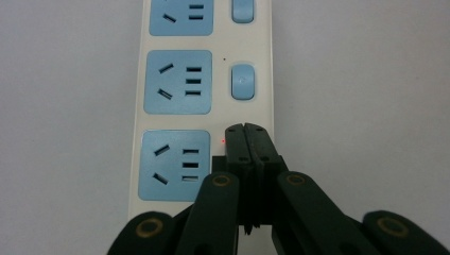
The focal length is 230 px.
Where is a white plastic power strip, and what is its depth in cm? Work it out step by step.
Location: (238, 41)
Opposite edges: (136, 108), (272, 108)
Size in the image = 272 - 136 = 136 px
Physical size: about 6.9 cm
Distance from the camera = focal length * physical size / size in the image = 230 * 6.9 / 136 = 11.7 cm
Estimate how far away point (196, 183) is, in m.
0.111
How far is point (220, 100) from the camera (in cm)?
11.6
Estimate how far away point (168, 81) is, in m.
0.119
